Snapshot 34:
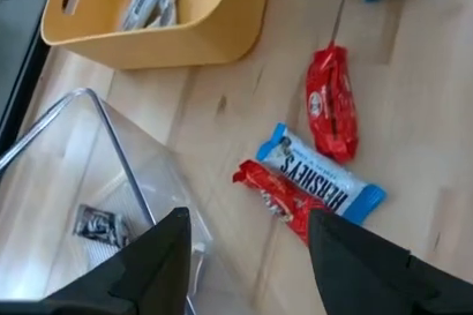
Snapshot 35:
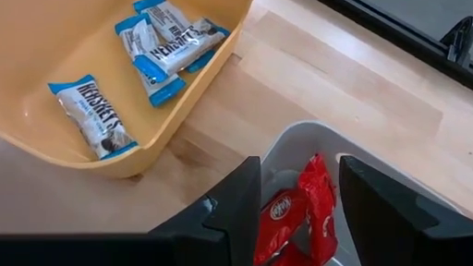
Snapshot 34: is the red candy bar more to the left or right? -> Right
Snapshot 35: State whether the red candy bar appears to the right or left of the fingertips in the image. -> Right
